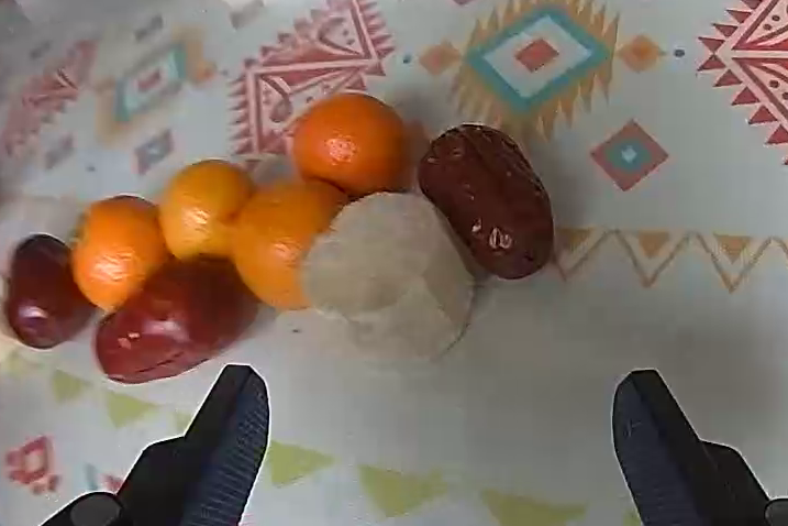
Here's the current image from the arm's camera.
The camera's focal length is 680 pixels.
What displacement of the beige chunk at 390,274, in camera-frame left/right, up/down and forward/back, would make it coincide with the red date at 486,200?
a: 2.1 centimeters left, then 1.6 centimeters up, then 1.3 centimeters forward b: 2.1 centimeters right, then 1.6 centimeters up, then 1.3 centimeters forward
b
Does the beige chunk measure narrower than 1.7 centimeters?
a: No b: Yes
a
